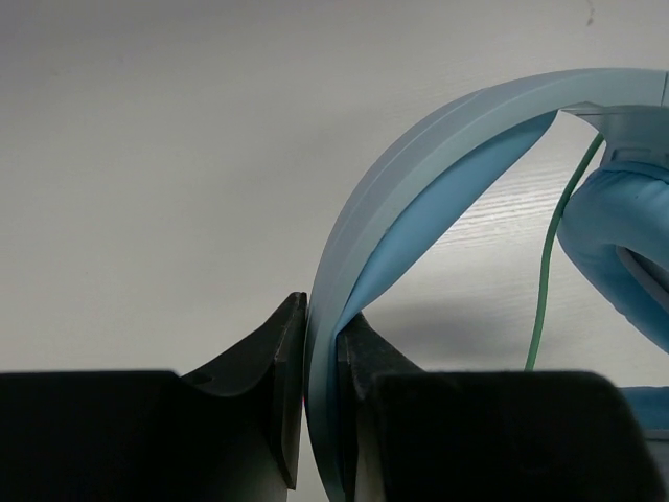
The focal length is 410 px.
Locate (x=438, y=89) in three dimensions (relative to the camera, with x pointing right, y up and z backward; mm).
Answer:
(91, 151, -368)

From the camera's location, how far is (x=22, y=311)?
0.364 metres

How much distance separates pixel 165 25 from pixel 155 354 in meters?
0.321

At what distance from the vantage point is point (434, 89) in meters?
0.368

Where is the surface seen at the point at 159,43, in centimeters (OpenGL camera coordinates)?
(-17.7, 21.2, -40.3)

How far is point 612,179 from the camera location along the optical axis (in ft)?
0.479

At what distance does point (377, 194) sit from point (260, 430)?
67 millimetres

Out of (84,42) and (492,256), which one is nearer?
(492,256)

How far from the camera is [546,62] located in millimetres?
364

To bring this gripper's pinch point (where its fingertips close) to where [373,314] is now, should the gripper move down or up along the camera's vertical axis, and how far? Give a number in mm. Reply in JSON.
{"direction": "down", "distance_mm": 31}

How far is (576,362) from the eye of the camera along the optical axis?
31.6 cm

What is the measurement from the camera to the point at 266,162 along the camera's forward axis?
14.54 inches

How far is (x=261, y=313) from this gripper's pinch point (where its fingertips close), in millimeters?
206

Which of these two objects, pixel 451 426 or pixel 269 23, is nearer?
pixel 451 426

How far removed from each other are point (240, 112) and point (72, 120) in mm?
169

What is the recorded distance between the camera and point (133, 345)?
34.9 cm

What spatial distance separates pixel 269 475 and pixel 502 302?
29.5 cm

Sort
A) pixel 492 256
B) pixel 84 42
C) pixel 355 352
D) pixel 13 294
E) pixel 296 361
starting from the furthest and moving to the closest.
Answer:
1. pixel 84 42
2. pixel 13 294
3. pixel 492 256
4. pixel 296 361
5. pixel 355 352

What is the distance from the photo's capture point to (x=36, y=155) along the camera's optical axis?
0.392m

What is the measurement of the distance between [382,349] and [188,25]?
0.432m

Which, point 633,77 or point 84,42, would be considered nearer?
point 633,77

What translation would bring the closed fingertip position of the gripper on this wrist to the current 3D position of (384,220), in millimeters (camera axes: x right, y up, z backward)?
(18, 26, 46)

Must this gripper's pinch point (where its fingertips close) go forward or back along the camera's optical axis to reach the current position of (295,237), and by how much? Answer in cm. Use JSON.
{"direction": "forward", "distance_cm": 20.5}

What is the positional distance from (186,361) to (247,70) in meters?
0.273

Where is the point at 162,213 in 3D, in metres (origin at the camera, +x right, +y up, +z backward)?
(-0.159, 0.039, -0.369)

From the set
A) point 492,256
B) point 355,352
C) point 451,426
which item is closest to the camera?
point 451,426

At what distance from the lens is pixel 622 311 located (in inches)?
6.63
